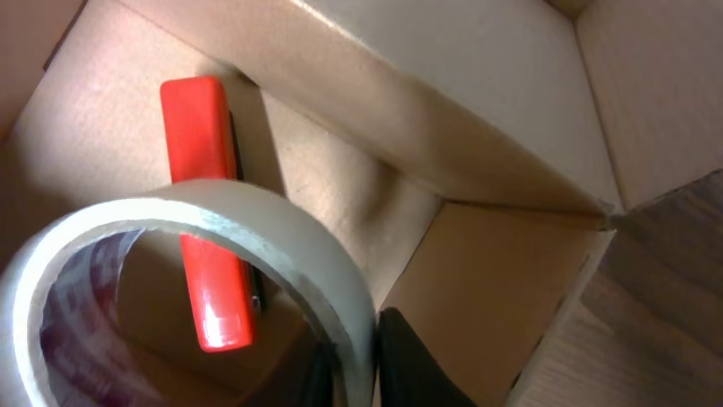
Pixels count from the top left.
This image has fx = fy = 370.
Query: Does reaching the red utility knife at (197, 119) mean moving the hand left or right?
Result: Left
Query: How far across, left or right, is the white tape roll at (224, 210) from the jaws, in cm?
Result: Left 2.6 cm
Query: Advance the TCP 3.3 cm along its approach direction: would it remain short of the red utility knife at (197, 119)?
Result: Yes
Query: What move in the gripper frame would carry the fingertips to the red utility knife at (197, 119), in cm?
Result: Left 6.2 cm, then up 4.2 cm, then forward 6.8 cm
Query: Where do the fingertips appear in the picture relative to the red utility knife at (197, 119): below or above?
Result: Below
